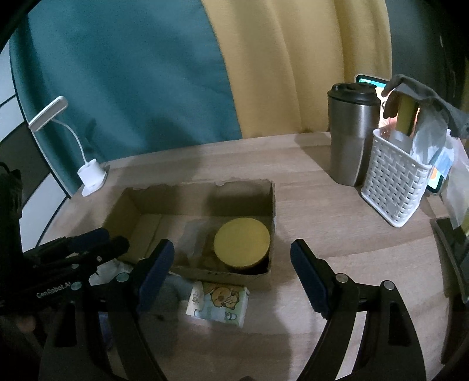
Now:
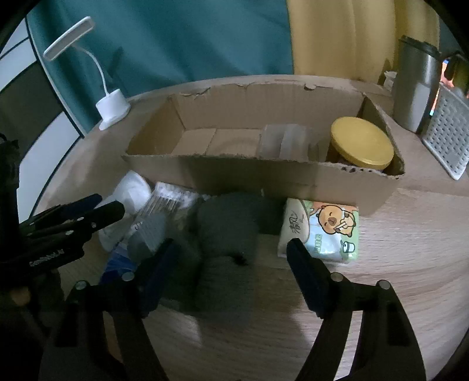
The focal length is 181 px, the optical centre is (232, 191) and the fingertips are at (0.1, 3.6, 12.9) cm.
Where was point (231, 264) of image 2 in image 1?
[155, 320]
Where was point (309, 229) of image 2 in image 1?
[204, 303]
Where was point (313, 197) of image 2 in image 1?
[212, 280]
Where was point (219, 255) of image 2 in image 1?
[149, 314]
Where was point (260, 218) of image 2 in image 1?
[178, 292]
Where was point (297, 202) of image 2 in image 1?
[199, 284]
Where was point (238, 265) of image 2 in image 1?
[160, 320]
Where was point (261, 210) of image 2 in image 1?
[179, 287]
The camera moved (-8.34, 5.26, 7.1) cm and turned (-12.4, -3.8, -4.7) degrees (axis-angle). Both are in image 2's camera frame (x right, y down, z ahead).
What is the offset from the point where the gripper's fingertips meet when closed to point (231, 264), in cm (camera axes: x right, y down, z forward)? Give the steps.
In image 1: (155, 320)
Lens distortion: too large to triangulate
Depth by eye ≈ 11.2 cm
Right of the camera ≈ 0.0 cm
Down from the camera ≈ 4.8 cm
From the fingertips = (right, down, depth) − fingertips = (0.0, 4.8, 11.2) − (0.1, 3.6, 12.9) = (-0.1, 1.2, -1.7) cm
Would closing now pinch that exact spot? yes
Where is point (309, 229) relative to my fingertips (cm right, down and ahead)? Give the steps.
In image 1: (204, 303)
Lens distortion: too large to triangulate
Depth by eye ≈ 12.1 cm
Right of the camera ≈ 5.7 cm
Down from the camera ≈ 2.7 cm
From the fingertips = (right, down, depth) − fingertips = (5.7, 2.7, 12.1) − (0.1, 3.6, 12.9) = (5.6, -0.9, -0.8) cm
Would closing now pinch that exact spot? no
